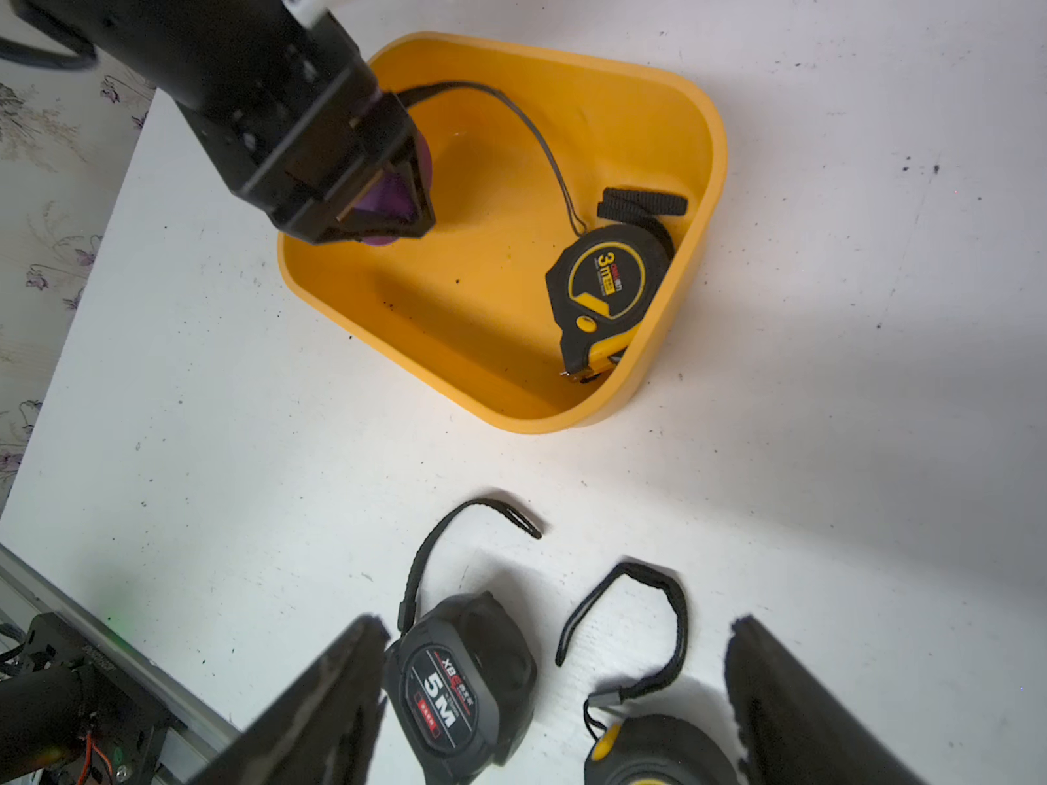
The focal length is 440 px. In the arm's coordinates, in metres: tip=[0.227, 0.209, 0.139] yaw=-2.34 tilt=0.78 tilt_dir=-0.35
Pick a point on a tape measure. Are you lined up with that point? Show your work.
Tape measure: pixel (605, 276)
Where the gripper would land if lowered vertically: (648, 566)
Error right in the image ~ -0.009 m
Error up in the image ~ 0.129 m
Image right, in the arm's axes = (cos(yaw), sin(yaw)) = (cos(-2.34), sin(-2.34)) = (-0.696, -0.718)
Image up, in the arm's axes = (-sin(yaw), cos(yaw)) = (0.718, -0.696)
Move = error right * image right + error up * image up = -0.009 * (-0.696, -0.718) + 0.129 * (0.718, -0.696) = (0.099, -0.083) m
New position = tip + move = (0.227, 0.209) + (0.099, -0.083) = (0.326, 0.126) m
Distance to move = sqrt(0.099**2 + (-0.083)**2) = 0.129 m
Lined up (within 0.02 m)? 0.129 >= 0.02, so no
